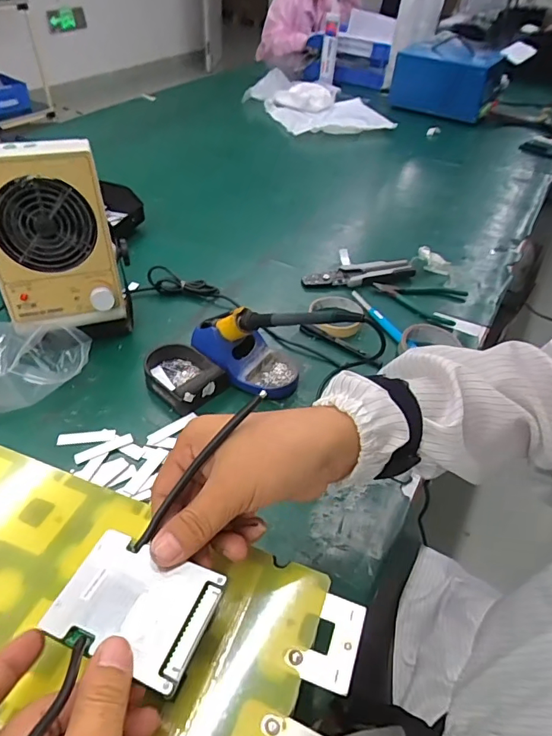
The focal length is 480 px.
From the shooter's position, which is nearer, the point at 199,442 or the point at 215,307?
the point at 199,442

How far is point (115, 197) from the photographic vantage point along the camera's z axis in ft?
2.837

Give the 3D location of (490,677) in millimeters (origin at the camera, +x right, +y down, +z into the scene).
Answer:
(159, 230, 352)

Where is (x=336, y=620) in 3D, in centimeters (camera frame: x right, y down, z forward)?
(3.6, 15.3, 28.7)

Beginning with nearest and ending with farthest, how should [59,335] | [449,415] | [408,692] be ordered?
[449,415], [408,692], [59,335]

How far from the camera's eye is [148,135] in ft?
4.137

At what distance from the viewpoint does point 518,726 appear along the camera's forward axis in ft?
1.024

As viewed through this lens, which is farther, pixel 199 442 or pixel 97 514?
pixel 97 514

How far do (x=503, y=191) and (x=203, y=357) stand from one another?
0.900 metres

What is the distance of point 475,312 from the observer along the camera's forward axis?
759mm

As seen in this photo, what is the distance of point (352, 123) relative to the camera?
1347mm

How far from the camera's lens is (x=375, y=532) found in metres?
0.479

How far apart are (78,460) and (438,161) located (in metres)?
1.161

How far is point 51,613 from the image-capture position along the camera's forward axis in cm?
25.0

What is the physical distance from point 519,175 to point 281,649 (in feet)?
4.117

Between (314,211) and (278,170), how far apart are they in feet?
0.573

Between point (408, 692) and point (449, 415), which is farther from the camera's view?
point (408, 692)

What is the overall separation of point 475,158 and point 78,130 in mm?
1029

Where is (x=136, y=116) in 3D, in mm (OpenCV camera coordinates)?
(-370, -666, 1258)

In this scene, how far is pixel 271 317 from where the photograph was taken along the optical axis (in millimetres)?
561

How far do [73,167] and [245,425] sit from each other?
40.5cm

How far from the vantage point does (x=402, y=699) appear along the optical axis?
47.5cm

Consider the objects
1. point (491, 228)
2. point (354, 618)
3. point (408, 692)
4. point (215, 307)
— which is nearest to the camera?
point (354, 618)
